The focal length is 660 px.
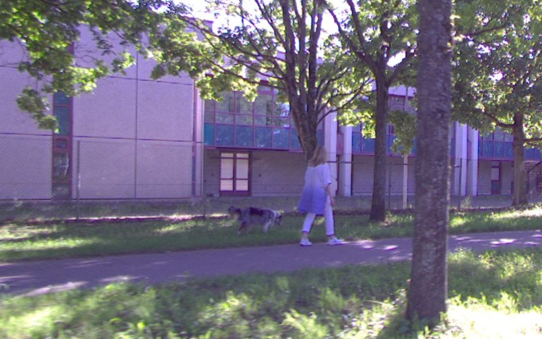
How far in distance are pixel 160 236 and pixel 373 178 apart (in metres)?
33.3

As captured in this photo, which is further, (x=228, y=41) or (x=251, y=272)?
(x=228, y=41)

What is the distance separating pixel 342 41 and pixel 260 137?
22.4m

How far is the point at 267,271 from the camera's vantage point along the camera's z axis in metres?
8.08

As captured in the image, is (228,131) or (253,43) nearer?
(253,43)

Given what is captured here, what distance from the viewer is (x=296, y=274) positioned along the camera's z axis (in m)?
7.90

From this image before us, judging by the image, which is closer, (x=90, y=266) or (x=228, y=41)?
(x=90, y=266)

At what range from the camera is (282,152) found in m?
40.2

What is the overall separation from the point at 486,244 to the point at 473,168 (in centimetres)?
3452

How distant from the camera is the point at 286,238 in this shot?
11.4 meters

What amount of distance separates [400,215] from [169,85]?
15.0 m

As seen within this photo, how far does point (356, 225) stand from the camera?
44.0 ft

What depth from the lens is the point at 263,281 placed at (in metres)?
7.45

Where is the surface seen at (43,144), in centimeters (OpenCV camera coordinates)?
(-859, -93, 2694)

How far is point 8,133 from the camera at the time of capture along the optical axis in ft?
86.5

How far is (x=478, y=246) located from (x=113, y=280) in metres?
6.43

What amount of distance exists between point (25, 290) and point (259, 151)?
3278 cm

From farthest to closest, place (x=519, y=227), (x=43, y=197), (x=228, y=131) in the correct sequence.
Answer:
(x=228, y=131) > (x=43, y=197) > (x=519, y=227)

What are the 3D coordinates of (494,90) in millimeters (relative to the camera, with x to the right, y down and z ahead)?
(8668, -2946, 24500)

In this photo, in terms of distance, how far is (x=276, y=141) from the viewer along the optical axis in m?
37.5

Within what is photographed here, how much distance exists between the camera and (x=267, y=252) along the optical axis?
998 centimetres

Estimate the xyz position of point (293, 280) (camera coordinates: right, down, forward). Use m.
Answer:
(0.27, 1.22, 7.51)

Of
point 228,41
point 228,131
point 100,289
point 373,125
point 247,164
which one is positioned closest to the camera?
point 100,289
